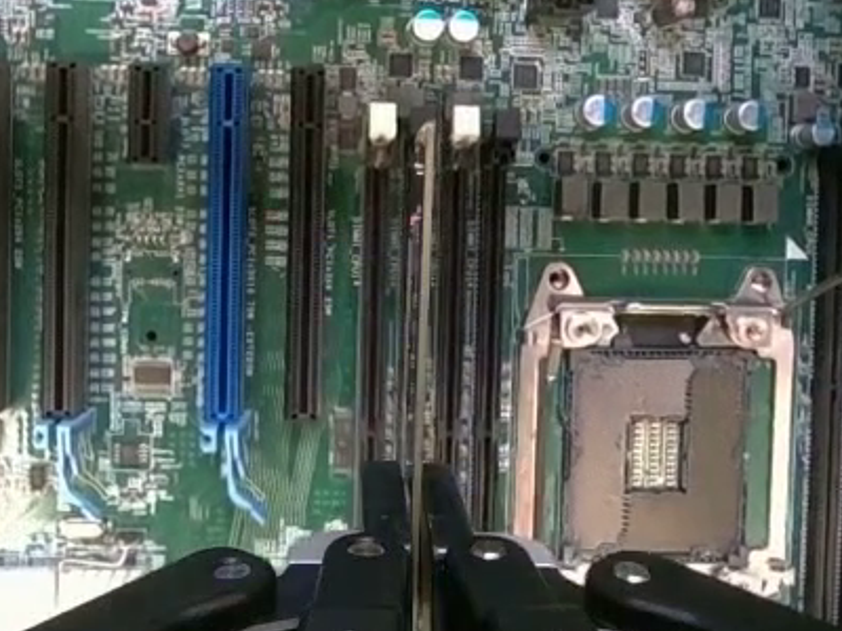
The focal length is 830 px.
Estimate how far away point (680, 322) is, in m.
0.223
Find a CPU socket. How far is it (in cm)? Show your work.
Location: (653, 446)
Opposite edges: (514, 425), (790, 431)
Apparent size = sqrt((790 - 514)^2 + (431 - 425)^2) = 276 px
True size ≈ 7.7 cm
Distance from the camera = focal length * true size / apparent size = 830 * 7.7 / 276 = 23.2 cm
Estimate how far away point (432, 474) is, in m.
0.145
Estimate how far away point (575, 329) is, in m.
0.218
